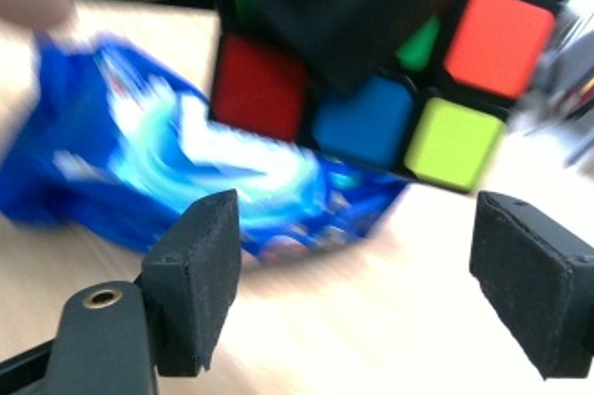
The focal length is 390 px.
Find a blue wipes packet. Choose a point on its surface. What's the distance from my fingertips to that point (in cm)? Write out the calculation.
Where the fingertips would meet: pixel (355, 224), depth ≈ 11.2 cm
Blue wipes packet: pixel (118, 153), depth ≈ 19.0 cm
Forward = object depth - fingertip depth = 19.0 - 11.2 = 7.8 cm
Right of the fingertips ≈ -10.9 cm
Down from the fingertips ≈ -2.9 cm
Straight-line distance = √(forward² + right² + down²) = √(7.8² + (-10.9)² + (-2.9)²) = 13.7 cm
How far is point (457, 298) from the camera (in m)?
0.220
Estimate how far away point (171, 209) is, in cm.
16.5
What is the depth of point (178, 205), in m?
0.186
